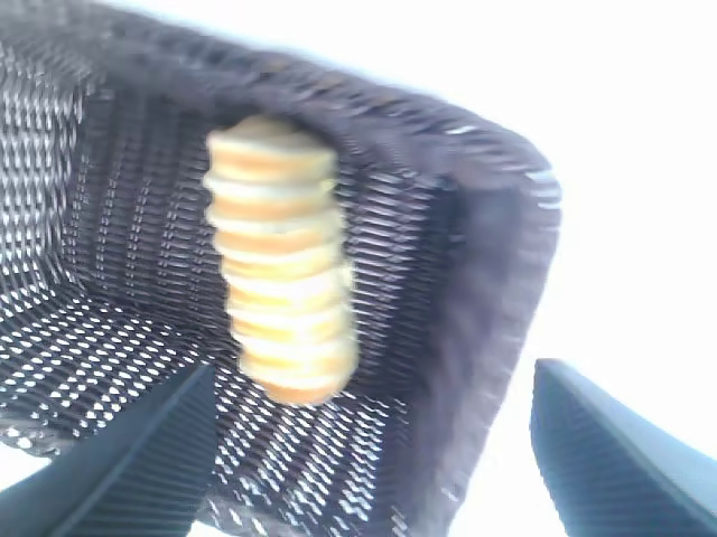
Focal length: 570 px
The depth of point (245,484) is 28.8 cm.
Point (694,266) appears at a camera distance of 27.8 cm.
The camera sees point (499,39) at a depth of 27.4 cm.
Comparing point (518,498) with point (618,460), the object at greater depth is point (518,498).
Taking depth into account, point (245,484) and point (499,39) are 25.0 cm apart.
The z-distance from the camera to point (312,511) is 28.3 cm.
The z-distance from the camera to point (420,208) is 30.2 cm.
